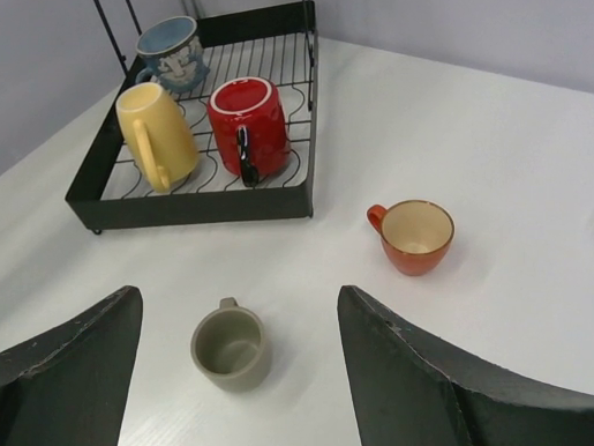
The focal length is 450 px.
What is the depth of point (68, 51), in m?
0.779
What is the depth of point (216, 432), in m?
0.390
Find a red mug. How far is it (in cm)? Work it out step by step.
Pixel: (243, 109)
Edge pixels: (237, 78), (261, 176)
Size in the image = √((261 - 237)² + (176 - 78)²) = 101 px
Real size ≈ 11.5 cm
Distance from the camera = focal length × real size / size in the image = 450 × 11.5 / 101 = 51.2 cm
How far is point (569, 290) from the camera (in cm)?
39.5
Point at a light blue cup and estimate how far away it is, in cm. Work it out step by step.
Pixel: (172, 51)
Edge pixels: (138, 54), (202, 54)
Size in the image = 202 - 138 = 64 px
Real size ≈ 9.0 cm
Distance from the camera = focal length × real size / size in the image = 450 × 9.0 / 64 = 63.3 cm
